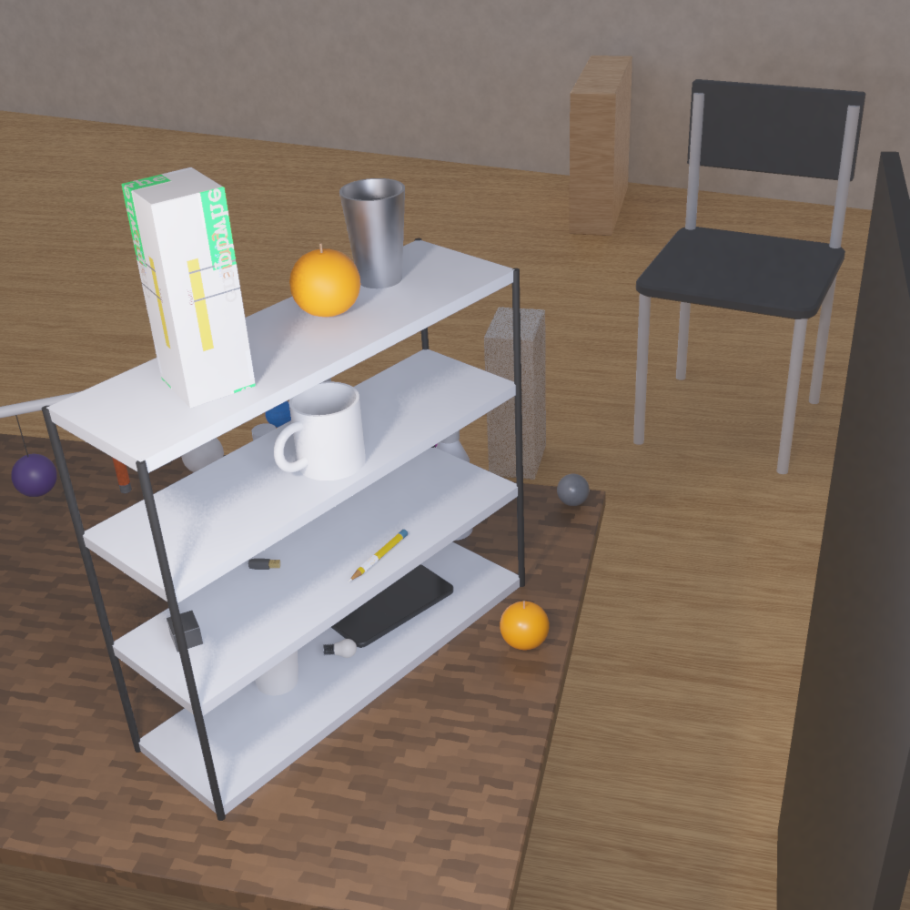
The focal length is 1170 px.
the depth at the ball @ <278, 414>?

roughly 1.6 metres

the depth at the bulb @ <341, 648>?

roughly 1.4 metres

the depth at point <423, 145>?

roughly 5.1 metres

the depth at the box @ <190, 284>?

roughly 1.0 metres

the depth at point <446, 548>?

roughly 1.6 metres

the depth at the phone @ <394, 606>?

roughly 1.5 metres

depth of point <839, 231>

roughly 3.0 metres

